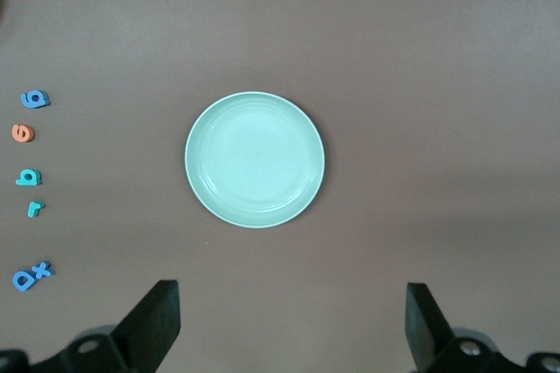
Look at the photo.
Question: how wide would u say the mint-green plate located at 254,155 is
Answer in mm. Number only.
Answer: 198

